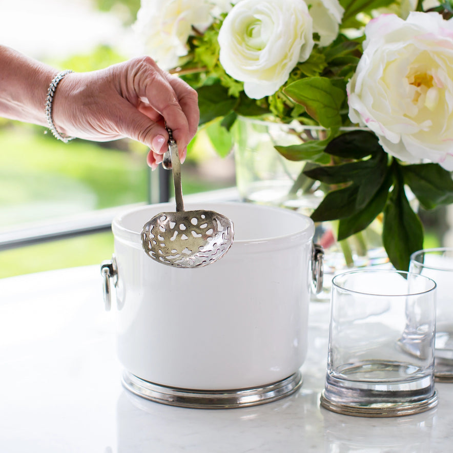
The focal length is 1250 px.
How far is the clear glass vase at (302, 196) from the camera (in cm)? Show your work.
Edges: (241, 116), (342, 271)
True size ≈ 17.2 cm
Apparent size = sqrt((342 - 241)^2 + (271 - 116)^2) = 185 px
Depth = focal length * true size / apparent size = 1250 * 17.2 / 185 = 116.2 cm
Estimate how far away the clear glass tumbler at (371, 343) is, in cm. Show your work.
Edges: (380, 269), (380, 417)
True size ≈ 11.3 cm
Apparent size = 417 - 269 = 148 px
Depth = focal length * true size / apparent size = 1250 * 11.3 / 148 = 95.4 cm
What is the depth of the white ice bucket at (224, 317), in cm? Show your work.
Edges: (101, 275), (321, 275)
True size ≈ 16.7 cm
Apparent size = 321 - 101 = 220 px
Depth = focal length * true size / apparent size = 1250 * 16.7 / 220 = 94.9 cm
